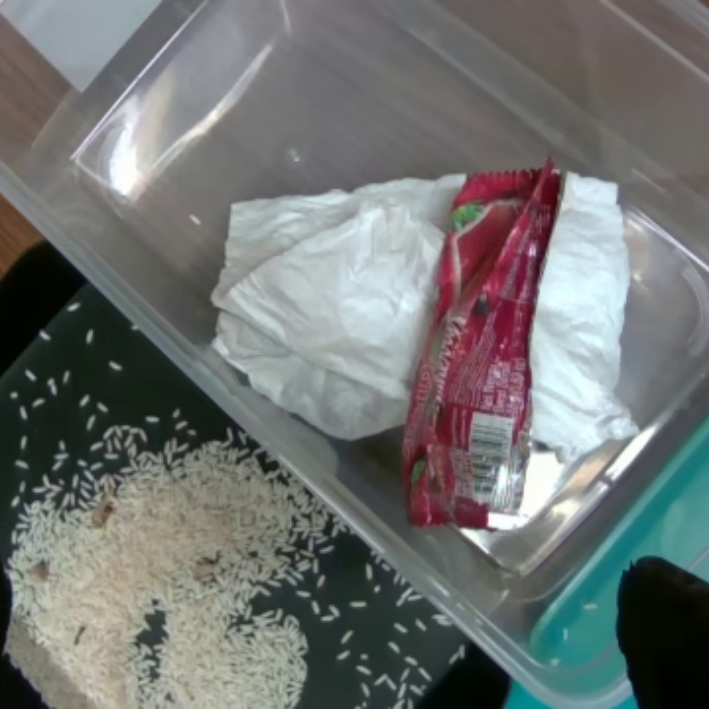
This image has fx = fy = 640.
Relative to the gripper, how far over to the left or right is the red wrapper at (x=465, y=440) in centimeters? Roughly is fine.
6 cm right

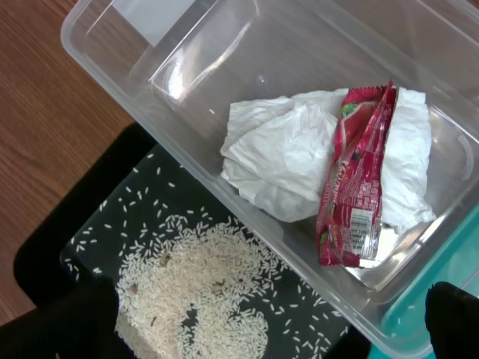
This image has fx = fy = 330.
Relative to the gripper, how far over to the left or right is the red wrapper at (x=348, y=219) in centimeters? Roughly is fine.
6 cm right

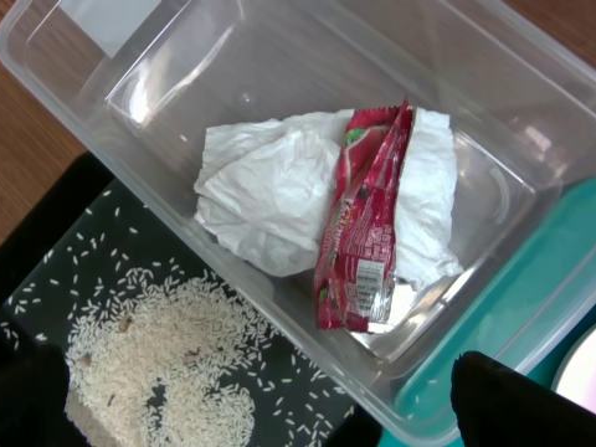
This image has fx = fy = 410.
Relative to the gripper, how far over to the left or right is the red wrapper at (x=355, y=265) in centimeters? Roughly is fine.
6 cm right

